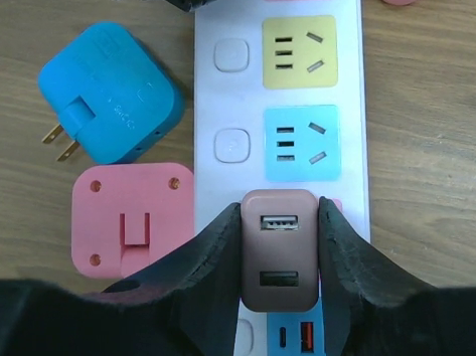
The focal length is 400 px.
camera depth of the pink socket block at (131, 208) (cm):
18.3
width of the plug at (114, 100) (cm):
5.5
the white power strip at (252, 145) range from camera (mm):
170
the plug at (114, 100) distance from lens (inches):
7.3
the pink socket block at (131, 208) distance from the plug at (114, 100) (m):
0.052
